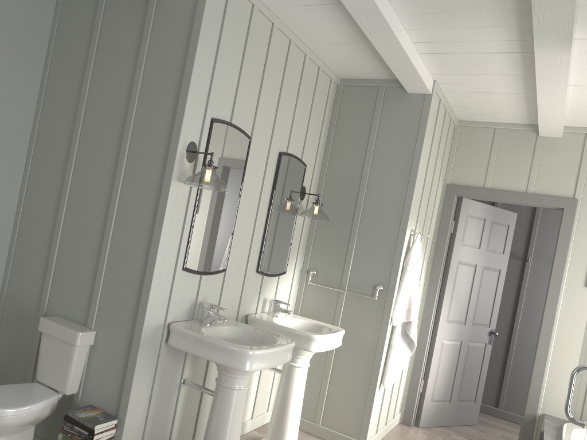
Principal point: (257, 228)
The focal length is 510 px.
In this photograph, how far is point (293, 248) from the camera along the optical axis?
387 cm

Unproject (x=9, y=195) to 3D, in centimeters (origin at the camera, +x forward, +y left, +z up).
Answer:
(308, 151, 20)

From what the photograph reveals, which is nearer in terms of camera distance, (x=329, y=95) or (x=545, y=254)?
(x=329, y=95)

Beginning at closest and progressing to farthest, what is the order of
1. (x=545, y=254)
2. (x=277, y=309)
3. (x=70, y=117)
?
1. (x=70, y=117)
2. (x=277, y=309)
3. (x=545, y=254)

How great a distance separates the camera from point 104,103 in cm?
285

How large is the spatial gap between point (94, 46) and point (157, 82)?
0.56m

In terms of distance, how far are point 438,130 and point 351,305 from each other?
5.18 ft

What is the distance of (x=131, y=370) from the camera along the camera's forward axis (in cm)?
255

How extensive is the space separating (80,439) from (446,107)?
3542mm

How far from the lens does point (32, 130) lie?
3.13 metres

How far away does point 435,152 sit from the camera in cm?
412

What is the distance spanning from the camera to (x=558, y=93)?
321cm

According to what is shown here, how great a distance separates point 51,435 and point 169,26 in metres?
2.32

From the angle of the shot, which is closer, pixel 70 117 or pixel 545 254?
pixel 70 117

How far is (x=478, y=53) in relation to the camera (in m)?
3.08

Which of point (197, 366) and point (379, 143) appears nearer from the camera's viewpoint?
point (197, 366)

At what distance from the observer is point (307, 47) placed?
11.5 feet

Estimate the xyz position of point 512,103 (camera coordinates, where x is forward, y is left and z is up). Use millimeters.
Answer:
(3868, -1941, 947)

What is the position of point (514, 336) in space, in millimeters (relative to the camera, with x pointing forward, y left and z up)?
(5334, -2698, -1144)

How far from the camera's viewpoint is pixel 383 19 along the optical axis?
2664 millimetres

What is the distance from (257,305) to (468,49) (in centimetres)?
211

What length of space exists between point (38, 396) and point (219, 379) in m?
0.92

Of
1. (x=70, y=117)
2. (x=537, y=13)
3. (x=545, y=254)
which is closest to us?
(x=537, y=13)
